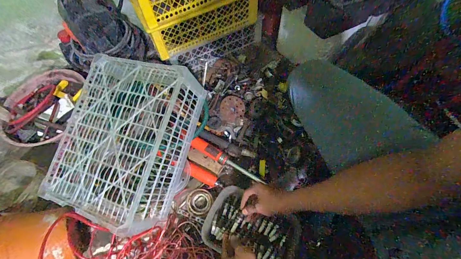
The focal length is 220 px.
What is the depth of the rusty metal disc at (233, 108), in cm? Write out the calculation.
Endpoints: (232, 95), (232, 124)
True size ≈ 9.8 cm
Apparent size = 124 − 95 = 29 px
Distance = focal length × true size / apparent size = 220 × 9.8 / 29 = 74.3 cm
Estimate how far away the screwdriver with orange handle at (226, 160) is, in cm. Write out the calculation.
Endpoints: (192, 140), (264, 183)
True size ≈ 27.3 cm
Apparent size = √((264 − 192)² + (183 − 140)²) = 84 px
Distance = focal length × true size / apparent size = 220 × 27.3 / 84 = 71.5 cm
